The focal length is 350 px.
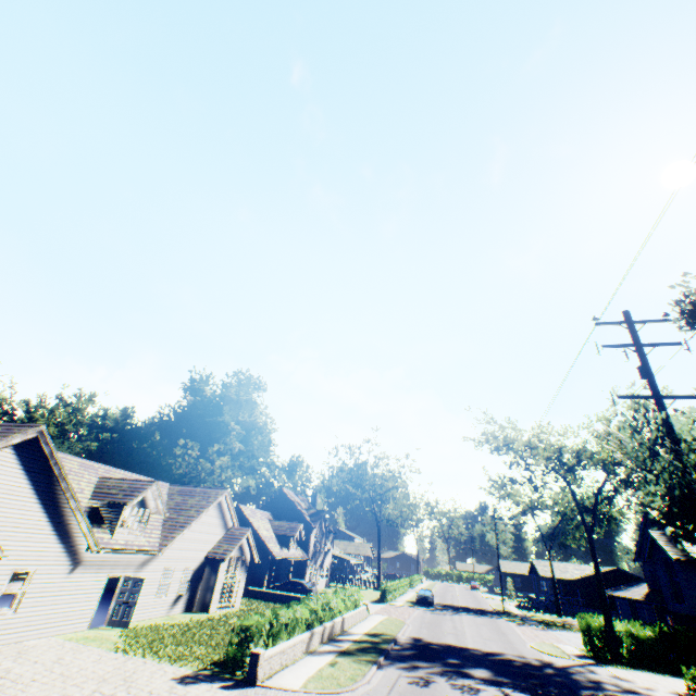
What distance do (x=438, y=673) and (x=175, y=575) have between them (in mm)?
16447

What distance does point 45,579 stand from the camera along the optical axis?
15.1 meters

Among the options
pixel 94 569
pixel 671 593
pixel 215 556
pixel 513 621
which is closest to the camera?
pixel 94 569

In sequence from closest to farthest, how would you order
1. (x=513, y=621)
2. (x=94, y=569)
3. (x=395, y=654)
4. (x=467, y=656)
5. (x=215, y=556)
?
(x=94, y=569) → (x=395, y=654) → (x=467, y=656) → (x=215, y=556) → (x=513, y=621)

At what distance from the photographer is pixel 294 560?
4212cm

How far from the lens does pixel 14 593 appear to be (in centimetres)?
1423

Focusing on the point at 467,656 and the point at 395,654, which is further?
the point at 467,656

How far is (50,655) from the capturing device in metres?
13.2

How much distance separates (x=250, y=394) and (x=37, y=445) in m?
64.0

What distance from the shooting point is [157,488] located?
2078 cm

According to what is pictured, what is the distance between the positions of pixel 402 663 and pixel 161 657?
11.3 m

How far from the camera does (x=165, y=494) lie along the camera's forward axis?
26875mm

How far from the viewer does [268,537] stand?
37.0m

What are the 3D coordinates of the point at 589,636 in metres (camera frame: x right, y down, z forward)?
(16.95, 20.22, 24.38)

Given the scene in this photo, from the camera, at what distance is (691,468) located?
7859 millimetres

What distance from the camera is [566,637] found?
3053cm

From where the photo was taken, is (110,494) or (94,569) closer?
(94,569)

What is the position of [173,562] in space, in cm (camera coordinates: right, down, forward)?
(-1112, 1368, 2217)

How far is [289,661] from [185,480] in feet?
163

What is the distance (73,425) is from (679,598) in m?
86.0

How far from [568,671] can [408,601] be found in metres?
26.6

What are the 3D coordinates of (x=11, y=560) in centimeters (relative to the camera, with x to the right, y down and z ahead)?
(-1355, 856, 1401)

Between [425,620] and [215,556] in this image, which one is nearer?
[215,556]
